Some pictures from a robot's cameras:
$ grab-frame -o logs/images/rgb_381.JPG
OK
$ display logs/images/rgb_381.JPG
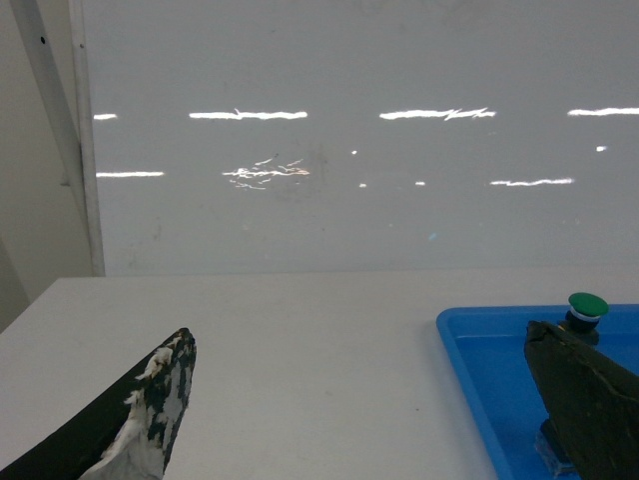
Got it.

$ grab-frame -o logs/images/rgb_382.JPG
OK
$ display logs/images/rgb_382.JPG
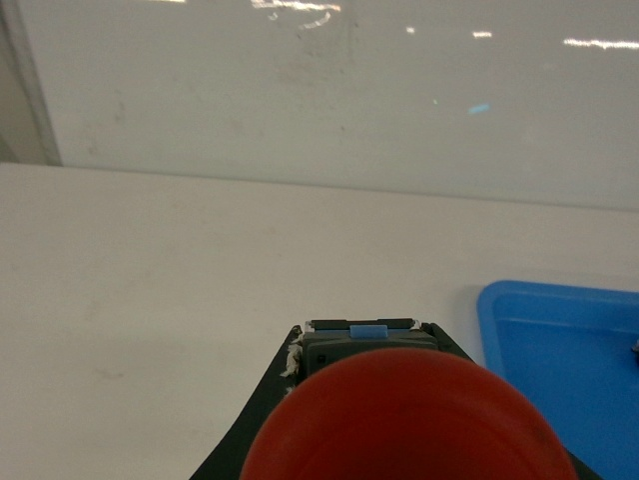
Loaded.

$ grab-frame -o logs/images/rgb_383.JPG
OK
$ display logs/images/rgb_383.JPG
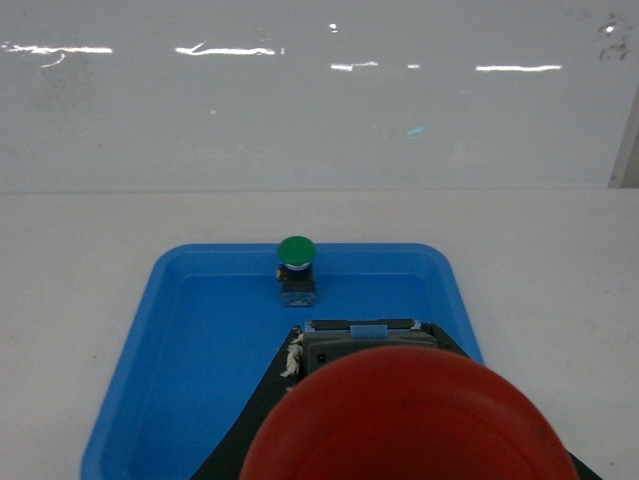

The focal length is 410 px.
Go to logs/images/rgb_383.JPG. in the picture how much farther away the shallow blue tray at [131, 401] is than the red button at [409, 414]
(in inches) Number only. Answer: 11.0
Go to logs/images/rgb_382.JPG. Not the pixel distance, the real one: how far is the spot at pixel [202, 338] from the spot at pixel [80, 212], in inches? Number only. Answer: 9.1
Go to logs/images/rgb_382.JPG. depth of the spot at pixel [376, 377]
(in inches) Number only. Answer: 2.7
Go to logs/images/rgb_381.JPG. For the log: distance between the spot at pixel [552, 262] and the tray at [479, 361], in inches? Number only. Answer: 12.5
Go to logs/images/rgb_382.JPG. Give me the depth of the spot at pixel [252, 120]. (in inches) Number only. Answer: 18.3
